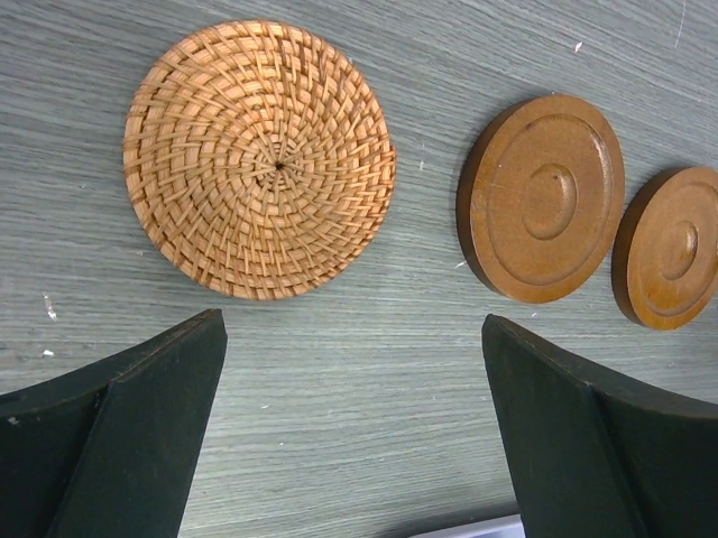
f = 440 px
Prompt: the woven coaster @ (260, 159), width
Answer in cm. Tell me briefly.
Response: Roughly 10.4 cm.

